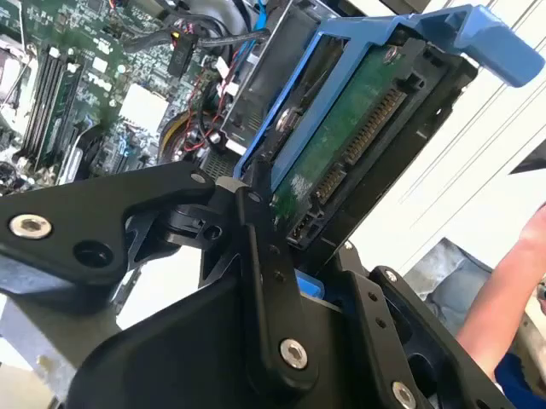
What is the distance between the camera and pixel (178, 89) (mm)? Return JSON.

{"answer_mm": 397}

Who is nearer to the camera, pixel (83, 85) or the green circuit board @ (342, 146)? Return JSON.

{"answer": "green circuit board @ (342, 146)"}

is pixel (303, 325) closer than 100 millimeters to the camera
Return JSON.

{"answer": true}

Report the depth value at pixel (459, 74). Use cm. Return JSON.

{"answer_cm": 9.0}

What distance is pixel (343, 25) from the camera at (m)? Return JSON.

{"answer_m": 0.153}

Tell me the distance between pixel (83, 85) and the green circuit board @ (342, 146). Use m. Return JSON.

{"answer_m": 0.393}

